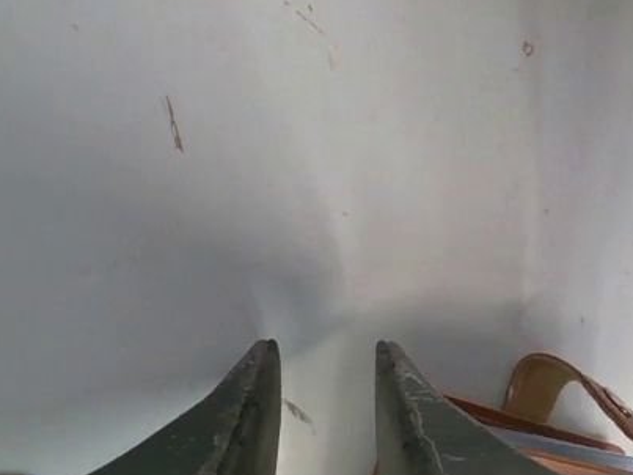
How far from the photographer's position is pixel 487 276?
0.616ft

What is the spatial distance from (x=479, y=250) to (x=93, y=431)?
0.358ft

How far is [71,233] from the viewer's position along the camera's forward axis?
127 millimetres

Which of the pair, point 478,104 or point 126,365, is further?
point 478,104

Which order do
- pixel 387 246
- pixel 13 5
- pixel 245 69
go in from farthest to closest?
pixel 387 246, pixel 245 69, pixel 13 5

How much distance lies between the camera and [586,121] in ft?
0.670

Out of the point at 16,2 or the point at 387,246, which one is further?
the point at 387,246

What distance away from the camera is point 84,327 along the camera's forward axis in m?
0.130

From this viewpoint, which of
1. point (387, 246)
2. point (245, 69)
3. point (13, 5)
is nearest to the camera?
point (13, 5)

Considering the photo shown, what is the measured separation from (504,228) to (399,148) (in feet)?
0.146

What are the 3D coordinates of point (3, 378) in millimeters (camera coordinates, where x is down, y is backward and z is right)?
(26, -123, -57)

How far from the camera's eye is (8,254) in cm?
12.1

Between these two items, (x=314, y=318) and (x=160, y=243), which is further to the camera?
(x=314, y=318)

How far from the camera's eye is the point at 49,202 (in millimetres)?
124

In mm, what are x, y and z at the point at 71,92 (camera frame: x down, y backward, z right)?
(-26, -125, -44)

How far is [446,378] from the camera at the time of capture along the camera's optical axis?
0.183 metres

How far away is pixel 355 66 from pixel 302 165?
27 millimetres

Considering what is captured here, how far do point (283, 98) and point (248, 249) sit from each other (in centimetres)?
3.4

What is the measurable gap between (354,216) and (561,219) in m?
0.077

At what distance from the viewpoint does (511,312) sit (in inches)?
7.67

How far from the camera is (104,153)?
0.423ft

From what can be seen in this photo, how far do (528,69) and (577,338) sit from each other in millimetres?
86

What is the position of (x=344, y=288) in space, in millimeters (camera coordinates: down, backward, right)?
(12, -162, 7)
